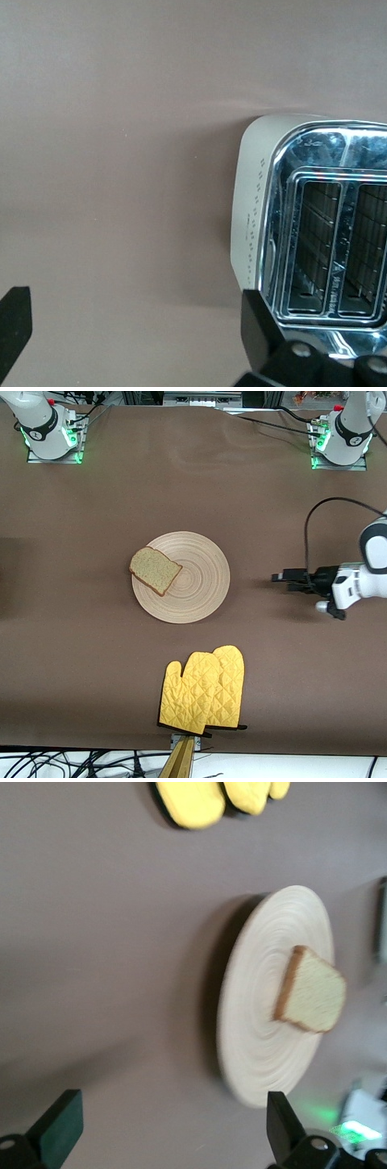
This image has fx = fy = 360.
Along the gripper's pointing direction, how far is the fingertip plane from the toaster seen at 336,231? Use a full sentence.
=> For the fingertips to be even with the toaster seen at 336,231, the arm must advance 7.1 inches.
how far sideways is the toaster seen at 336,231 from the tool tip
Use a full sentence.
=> The side-to-side move that centers the gripper on the toaster seen at 336,231 is 7.2 inches to the right.
